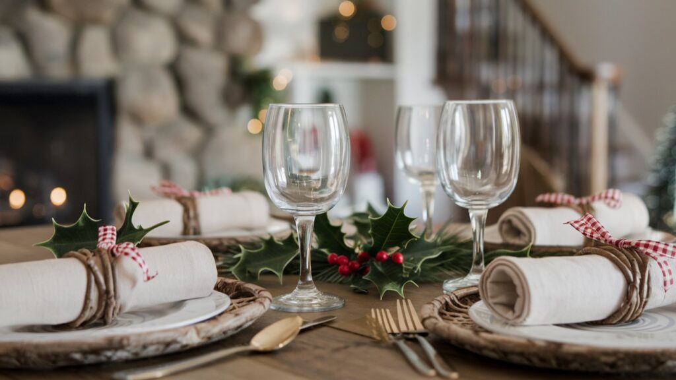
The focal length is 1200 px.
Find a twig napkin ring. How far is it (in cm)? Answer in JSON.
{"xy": [103, 276], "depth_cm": 105.2}
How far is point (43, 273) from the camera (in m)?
1.034
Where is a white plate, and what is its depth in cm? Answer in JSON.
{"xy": [232, 233], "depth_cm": 145.4}
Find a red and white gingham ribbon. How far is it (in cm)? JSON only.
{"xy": [572, 200], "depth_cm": 141.1}
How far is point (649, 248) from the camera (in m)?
1.078
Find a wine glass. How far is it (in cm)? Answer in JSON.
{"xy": [305, 181], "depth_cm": 116.4}
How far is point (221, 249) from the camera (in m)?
1.410
